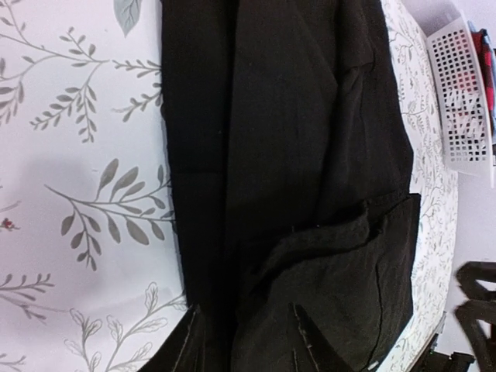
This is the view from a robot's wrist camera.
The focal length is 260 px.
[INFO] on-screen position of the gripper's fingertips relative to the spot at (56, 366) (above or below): above
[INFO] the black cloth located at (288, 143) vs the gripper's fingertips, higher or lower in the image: higher
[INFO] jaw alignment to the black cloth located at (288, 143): right: 22 mm, up: 46 mm
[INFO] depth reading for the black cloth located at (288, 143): 138 mm
